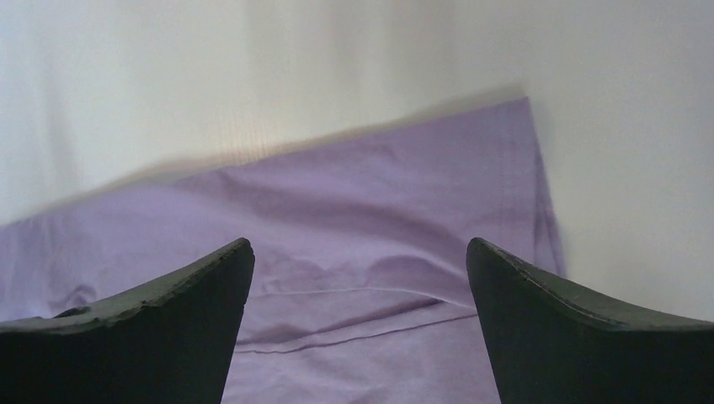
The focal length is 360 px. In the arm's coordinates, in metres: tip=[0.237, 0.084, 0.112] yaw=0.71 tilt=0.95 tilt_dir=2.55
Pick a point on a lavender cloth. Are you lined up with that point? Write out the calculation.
Lavender cloth: pixel (360, 212)
Where the gripper would land if lowered vertically: (413, 231)
Error right in the image ~ -0.038 m
Error up in the image ~ 0.013 m
Image right, in the arm's axes = (cos(yaw), sin(yaw)) = (cos(0.71), sin(0.71)) = (0.758, 0.652)
Image up, in the arm's axes = (-sin(yaw), cos(yaw)) = (-0.652, 0.758)
Move = error right * image right + error up * image up = -0.038 * (0.758, 0.652) + 0.013 * (-0.652, 0.758) = (-0.037, -0.015) m
Goal = tip + move = (0.237, 0.084) + (-0.037, -0.015) = (0.200, 0.069) m
Length of the move = sqrt((-0.037)**2 + (-0.015)**2) = 0.040 m
Lined up (within 0.02 m)? 0.040 >= 0.02, so no
